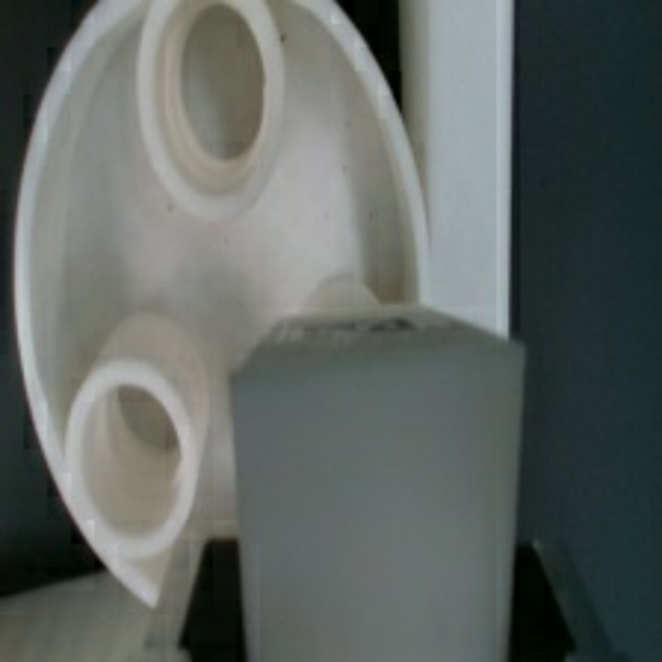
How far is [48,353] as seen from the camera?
0.120 m

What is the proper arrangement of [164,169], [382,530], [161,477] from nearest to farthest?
[382,530], [164,169], [161,477]

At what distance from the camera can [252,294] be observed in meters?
0.138

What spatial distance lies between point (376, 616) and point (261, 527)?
0.72 inches

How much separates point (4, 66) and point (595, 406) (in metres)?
0.196

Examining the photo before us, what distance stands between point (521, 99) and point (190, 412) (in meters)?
0.111

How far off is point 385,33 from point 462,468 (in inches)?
3.58

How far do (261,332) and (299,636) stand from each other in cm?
7.8

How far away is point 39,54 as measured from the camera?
0.130 meters

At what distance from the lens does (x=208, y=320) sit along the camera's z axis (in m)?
0.139

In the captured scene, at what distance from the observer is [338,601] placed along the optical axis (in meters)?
0.067

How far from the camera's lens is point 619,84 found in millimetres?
146

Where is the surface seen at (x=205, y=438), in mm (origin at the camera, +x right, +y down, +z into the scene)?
(-39, 19, 140)

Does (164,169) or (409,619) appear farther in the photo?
(164,169)

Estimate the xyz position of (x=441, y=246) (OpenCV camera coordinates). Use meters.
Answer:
(0.027, -0.011, 0.118)

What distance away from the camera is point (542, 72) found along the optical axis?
0.143 m

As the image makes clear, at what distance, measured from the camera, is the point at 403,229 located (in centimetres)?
12.5

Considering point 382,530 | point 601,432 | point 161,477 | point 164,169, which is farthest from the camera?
point 601,432

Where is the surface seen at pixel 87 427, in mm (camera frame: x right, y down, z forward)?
(-66, 15, 124)

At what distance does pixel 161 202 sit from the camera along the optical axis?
13.1 centimetres

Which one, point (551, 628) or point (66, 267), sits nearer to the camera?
point (551, 628)

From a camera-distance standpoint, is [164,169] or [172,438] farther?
[172,438]

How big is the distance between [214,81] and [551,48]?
10.0 centimetres
